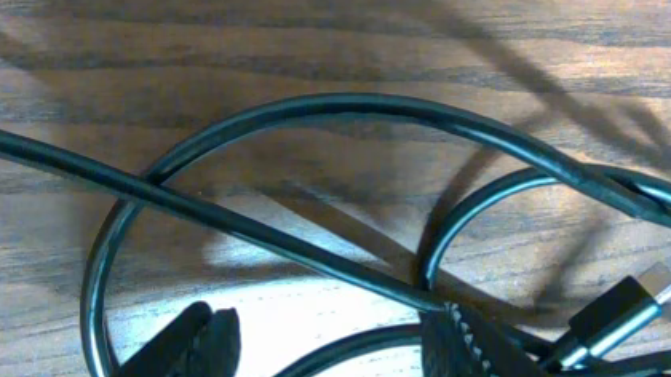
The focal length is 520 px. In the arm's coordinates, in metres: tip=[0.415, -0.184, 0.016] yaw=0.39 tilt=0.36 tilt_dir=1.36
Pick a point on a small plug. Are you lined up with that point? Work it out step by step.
Small plug: at (625, 309)
Where the gripper would land: (306, 283)
Offset right in the image ≈ 0.069 m
Offset up in the image ≈ -0.003 m
Image right, in the arm's axes = (cos(yaw), sin(yaw)) = (cos(0.39), sin(0.39)) = (0.925, 0.380)
Image up, in the arm's axes = (-sin(yaw), cos(yaw)) = (-0.380, 0.925)
Move = offset right · image right + offset up · image up = 0.069 · (0.925, 0.380) + (-0.003) · (-0.380, 0.925) = (0.065, 0.023) m
New position = tip + move = (0.415, -0.184) + (0.065, 0.023) = (0.480, -0.161) m
Distance to move = √(0.065² + 0.023²) = 0.069 m
Lined up (within 0.02 m)? 0.069 ≥ 0.02, so no
